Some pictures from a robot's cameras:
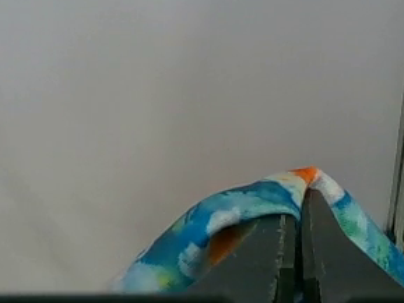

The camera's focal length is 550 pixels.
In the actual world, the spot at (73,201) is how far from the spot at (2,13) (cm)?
About 21.5 cm
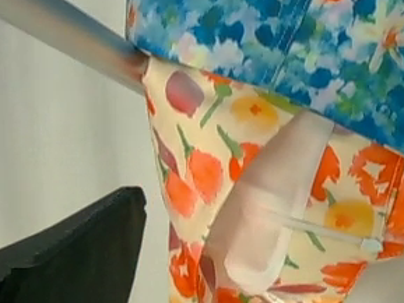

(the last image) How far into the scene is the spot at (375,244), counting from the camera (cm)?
About 28.2 cm
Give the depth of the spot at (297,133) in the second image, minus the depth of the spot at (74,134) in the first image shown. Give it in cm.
-26.5 cm
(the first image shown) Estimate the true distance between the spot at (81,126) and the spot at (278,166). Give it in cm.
About 23.6 cm
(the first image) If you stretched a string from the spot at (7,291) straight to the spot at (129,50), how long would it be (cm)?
About 32.4 cm
